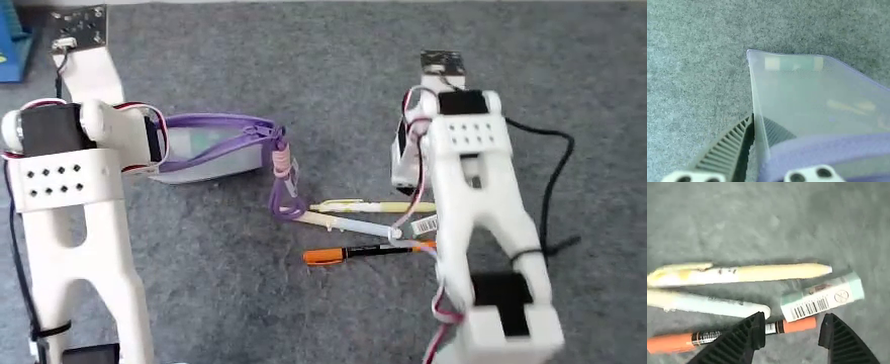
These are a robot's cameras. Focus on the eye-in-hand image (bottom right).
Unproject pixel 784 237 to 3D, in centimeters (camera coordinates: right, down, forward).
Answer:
(1.2, -2.6, 17.4)

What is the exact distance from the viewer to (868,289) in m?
0.178

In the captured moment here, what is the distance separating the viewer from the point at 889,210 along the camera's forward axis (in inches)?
6.34

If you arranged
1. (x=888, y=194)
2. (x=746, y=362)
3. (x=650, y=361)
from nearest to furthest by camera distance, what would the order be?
(x=746, y=362) < (x=888, y=194) < (x=650, y=361)

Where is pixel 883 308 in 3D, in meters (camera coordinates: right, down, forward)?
(0.092, 0.029, 0.181)

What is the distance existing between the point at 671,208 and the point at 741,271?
0.219ft

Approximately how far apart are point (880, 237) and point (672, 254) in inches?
6.14

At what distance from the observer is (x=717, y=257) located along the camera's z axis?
0.183 metres

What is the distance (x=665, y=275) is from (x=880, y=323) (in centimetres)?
17.5

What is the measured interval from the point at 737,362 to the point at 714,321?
0.360 feet

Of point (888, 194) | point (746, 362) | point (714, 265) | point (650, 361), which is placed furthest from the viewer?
point (650, 361)

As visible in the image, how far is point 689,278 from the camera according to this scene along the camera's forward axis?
18.2 cm

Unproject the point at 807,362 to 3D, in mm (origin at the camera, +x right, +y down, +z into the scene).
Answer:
(34, 79, 202)

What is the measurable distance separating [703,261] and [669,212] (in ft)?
0.135

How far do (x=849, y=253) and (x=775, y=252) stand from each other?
5.6 centimetres

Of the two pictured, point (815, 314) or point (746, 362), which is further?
point (815, 314)

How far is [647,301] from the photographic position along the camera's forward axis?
19.0 cm

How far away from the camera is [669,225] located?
0.180 meters

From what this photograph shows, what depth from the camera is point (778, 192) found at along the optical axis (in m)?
0.166

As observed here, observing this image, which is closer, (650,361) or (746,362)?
(746,362)

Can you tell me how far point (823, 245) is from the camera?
17.2cm

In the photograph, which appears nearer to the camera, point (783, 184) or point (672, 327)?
point (783, 184)

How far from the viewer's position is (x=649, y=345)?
0.202 metres
